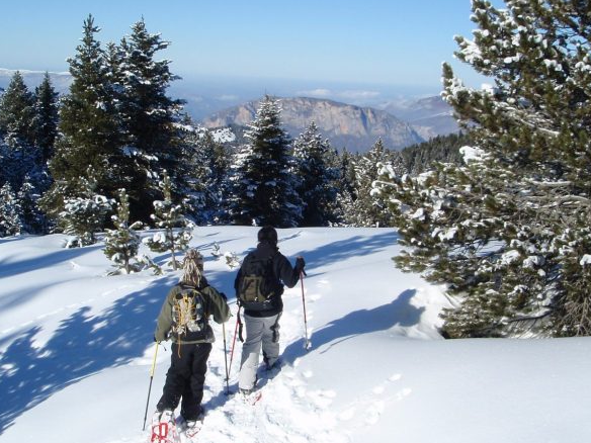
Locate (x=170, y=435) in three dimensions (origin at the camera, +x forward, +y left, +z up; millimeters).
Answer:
(5421, 1428, -2439)

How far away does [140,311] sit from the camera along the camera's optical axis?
33.3 feet

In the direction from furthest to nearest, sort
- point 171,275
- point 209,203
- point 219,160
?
point 219,160 → point 209,203 → point 171,275

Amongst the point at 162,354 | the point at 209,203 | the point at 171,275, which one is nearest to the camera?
the point at 162,354

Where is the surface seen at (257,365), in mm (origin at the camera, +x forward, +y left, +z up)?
(6517, 523, -1968)

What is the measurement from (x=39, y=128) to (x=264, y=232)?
61163mm

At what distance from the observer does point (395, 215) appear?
759 cm

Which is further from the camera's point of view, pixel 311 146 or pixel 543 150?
pixel 311 146

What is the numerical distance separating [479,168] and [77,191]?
2194 cm

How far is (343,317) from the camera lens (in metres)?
8.73

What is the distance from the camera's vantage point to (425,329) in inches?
338

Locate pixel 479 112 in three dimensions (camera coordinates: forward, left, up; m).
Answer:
(7.23, -2.76, 1.64)

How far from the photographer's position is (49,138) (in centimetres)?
5917

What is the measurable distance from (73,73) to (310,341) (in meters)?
23.7

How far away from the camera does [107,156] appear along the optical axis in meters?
25.4

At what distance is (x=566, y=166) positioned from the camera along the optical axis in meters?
6.81

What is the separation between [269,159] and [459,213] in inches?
976

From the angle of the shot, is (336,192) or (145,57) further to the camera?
(336,192)

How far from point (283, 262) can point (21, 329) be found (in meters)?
7.23

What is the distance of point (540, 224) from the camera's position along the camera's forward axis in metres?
7.05

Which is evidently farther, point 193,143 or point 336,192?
point 336,192

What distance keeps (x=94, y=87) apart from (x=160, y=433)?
23.9 m

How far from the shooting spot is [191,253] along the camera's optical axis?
5840 millimetres
